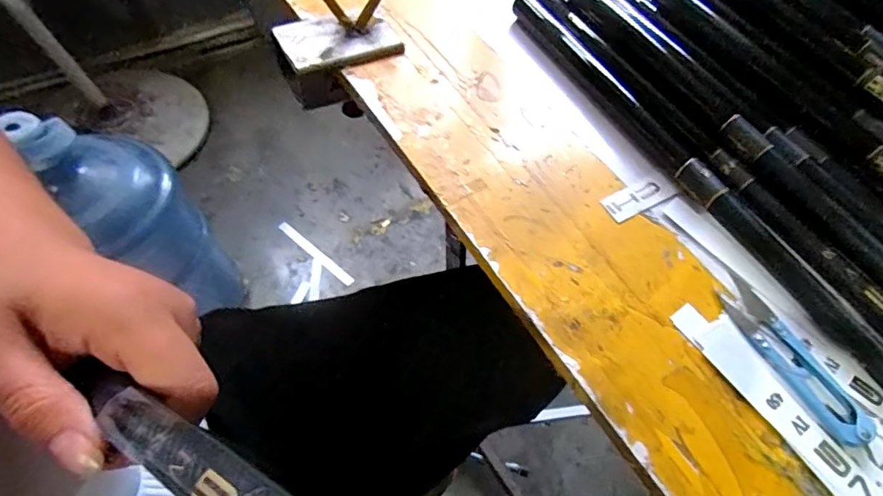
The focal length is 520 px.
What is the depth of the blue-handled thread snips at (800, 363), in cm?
27.7
